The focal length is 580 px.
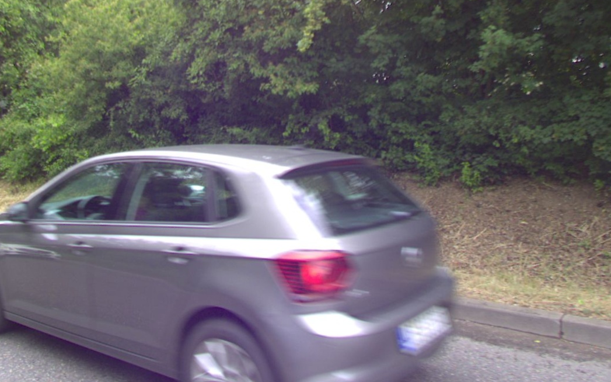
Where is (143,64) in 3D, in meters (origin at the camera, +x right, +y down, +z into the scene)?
(-3.00, -2.27, 10.34)

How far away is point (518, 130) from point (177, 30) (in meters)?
5.53

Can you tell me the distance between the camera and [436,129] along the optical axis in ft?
27.1

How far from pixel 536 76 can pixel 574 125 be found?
1308 millimetres

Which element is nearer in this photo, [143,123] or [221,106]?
[221,106]

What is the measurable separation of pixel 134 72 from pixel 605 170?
23.1 ft

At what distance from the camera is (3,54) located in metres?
13.7

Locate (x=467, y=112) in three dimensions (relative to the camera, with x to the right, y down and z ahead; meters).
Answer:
(2.05, -1.00, 7.89)

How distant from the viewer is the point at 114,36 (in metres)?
9.91

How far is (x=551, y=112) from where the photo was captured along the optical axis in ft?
24.1

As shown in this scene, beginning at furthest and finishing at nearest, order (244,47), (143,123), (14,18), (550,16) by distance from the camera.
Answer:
(14,18)
(143,123)
(244,47)
(550,16)

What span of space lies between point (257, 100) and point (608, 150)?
4967 mm

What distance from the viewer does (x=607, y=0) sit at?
22.2ft

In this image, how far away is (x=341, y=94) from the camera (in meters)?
9.15

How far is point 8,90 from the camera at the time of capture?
14.0m

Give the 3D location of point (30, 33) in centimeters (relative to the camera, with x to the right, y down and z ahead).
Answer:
(-716, -397, 1407)

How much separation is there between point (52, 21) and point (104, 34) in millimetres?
5494

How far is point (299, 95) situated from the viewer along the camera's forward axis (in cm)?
755

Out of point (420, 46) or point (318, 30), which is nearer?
point (318, 30)

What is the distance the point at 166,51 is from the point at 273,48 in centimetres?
291

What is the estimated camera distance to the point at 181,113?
9.77 metres

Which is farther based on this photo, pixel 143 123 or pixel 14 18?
pixel 14 18

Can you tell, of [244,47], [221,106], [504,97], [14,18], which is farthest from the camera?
[14,18]
